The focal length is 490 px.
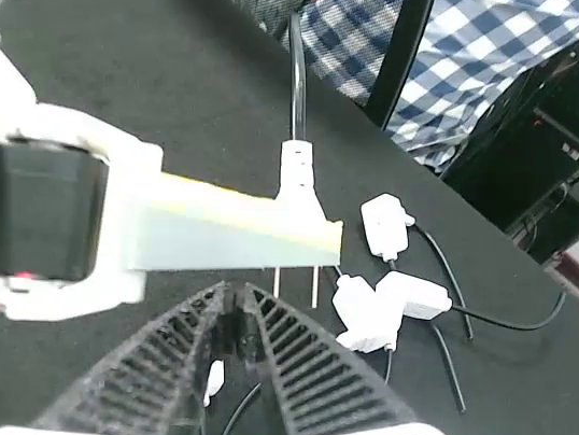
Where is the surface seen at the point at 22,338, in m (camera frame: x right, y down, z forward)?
(-0.152, 0.069, 0.274)

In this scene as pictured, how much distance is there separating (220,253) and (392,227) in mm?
276

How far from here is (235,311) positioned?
119 mm

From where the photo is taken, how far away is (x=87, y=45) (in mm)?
449

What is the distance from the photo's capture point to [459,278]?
42.1 cm

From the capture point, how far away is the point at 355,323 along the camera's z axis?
1.118 feet

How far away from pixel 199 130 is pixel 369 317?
0.215m

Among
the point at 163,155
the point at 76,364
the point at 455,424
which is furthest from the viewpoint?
the point at 163,155

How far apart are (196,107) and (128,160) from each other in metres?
0.317

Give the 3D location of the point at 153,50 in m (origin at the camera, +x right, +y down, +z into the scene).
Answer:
(-0.135, -0.166, 0.477)

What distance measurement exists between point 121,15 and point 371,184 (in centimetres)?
30.9

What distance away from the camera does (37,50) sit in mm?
423

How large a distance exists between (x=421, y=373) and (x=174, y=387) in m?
0.298

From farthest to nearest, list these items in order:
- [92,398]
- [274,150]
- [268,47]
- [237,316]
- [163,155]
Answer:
[268,47]
[274,150]
[163,155]
[237,316]
[92,398]

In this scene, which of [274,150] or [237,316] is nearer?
[237,316]

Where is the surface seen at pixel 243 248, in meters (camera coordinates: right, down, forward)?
(-0.015, 0.010, 0.157)

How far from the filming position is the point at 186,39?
20.00 inches

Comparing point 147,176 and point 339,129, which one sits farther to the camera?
point 339,129

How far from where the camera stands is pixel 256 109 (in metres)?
0.474

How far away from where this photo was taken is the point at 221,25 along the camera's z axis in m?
0.547

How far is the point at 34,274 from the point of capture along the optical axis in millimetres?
136

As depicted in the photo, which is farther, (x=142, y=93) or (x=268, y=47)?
(x=268, y=47)

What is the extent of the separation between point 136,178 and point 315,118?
37.0 cm
